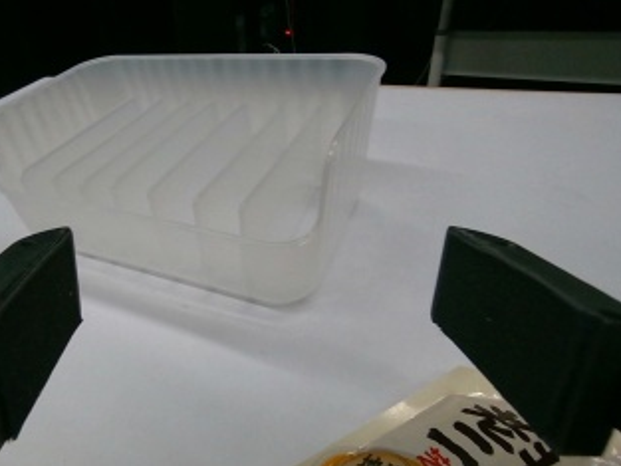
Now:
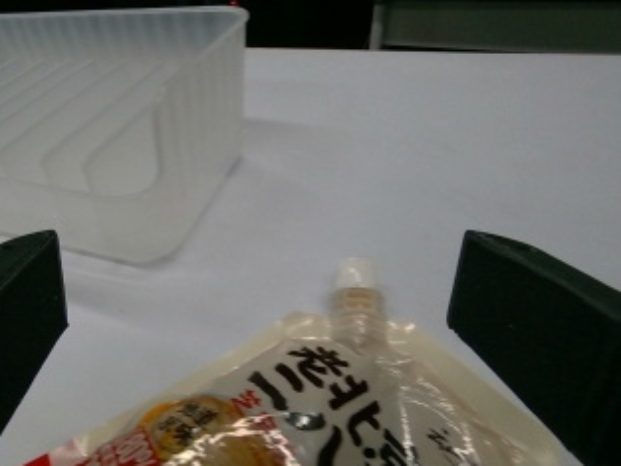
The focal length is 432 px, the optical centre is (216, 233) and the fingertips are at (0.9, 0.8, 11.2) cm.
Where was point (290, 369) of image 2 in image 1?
[472, 429]
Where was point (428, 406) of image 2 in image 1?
out of view
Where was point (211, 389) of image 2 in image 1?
[386, 443]
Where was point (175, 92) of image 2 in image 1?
[339, 144]
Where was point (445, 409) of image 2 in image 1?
out of view
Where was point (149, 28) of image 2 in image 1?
[274, 73]
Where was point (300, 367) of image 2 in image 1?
[481, 428]
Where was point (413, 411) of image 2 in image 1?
out of view
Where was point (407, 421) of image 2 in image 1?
out of view
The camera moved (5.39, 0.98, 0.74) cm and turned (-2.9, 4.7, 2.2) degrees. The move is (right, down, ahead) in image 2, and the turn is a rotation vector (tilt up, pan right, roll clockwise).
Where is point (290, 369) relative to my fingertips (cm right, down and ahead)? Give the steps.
Match in image 1: (472, 429)
Lens distortion: small
With the camera's turn undone = (472, 429) rotated by (2.9, -4.7, -2.2) degrees = (428, 387)
Parallax in x = 428 − 290 = 138 px
Pixels from centre = 428 − 216 = 212 px
Depth = (focal length × move right − pixels from centre × move ahead) / parallax = (432 × 5.39 − 212 × 0.74) / 138 = (2328.48 − 156.88) / 138 = 2171.6 / 138 = 15.7 cm
Right of the camera = (x − centre x) × depth / focal length = (290 − 216) × 15.7 / 432 = 2.7 cm
Down from the camera = (y − centre y) × depth / focal length = (369 − 233) × 15.7 / 432 = 4.9 cm
Offset = (right, down, depth) − fingertips = (2.7, 4.9, 15.7) − (0.9, 0.8, 11.2) = (1.8, 4.1, 4.5) cm
Between the fingers? no
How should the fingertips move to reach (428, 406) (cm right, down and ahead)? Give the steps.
Match in image 1: out of view, so can't triangulate
Estimated depth ≈ 14.7 cm
Right of the camera = (x − centre x) × depth / focal length = (428 − 216) × 14.7 / 432 = 7.2 cm
Down from the camera = (y − centre y) × depth / focal length = (406 − 233) × 14.7 / 432 = 5.9 cm
Offset = (right, down, depth) − fingertips = (7.2, 5.9, 14.7) − (0.9, 0.8, 11.2) = (6.3, 5.1, 3.5) cm
Between the fingers? no
